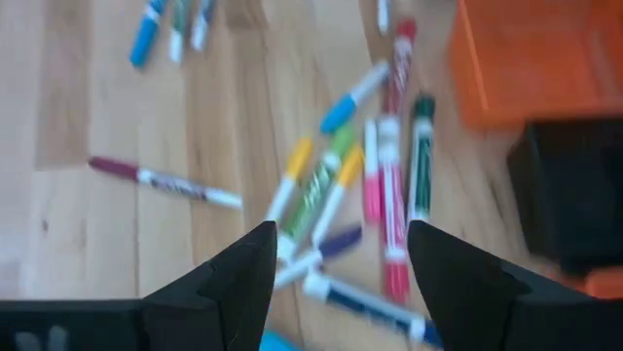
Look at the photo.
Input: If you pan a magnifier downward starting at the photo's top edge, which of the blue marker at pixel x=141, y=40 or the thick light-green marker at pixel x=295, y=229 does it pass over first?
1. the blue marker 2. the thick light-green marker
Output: 1
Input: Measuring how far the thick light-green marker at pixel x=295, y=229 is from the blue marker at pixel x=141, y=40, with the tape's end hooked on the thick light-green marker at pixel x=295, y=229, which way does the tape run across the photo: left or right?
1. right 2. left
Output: 2
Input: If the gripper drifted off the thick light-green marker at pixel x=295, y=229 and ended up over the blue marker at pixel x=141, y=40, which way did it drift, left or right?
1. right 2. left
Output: 2
